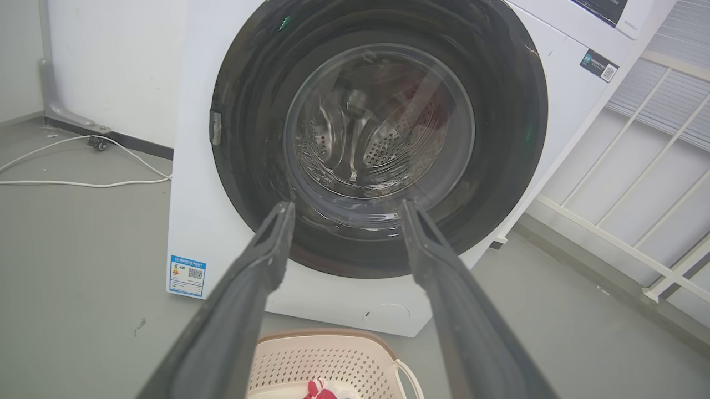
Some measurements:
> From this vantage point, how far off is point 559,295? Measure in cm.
roughly 120.4 centimeters
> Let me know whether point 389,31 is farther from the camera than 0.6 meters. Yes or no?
no
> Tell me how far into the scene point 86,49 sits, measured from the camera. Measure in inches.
roughly 32.8 inches
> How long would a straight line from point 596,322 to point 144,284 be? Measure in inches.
roughly 64.3 inches
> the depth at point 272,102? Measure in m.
roughly 0.390 meters
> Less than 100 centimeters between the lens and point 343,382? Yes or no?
yes
